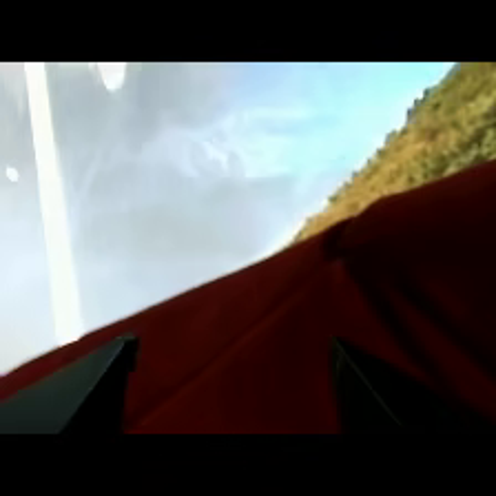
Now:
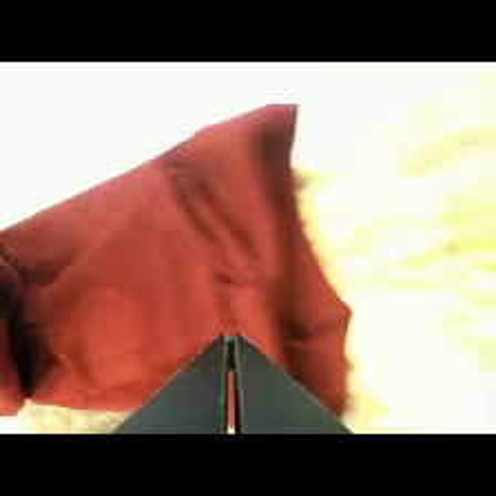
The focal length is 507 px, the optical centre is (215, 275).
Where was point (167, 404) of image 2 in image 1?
on the gripper
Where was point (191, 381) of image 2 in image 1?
on the gripper
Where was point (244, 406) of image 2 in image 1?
on the gripper
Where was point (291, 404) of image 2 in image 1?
on the gripper
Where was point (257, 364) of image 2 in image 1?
on the gripper
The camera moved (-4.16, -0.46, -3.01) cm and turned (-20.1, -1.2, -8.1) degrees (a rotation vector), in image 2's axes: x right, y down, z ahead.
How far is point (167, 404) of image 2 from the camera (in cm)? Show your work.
Same point in image 1: it moves with the camera, so can't triangulate
Depth ≈ 11.4 cm
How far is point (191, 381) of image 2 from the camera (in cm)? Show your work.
Same point in image 1: it moves with the camera, so can't triangulate
Depth ≈ 12.6 cm
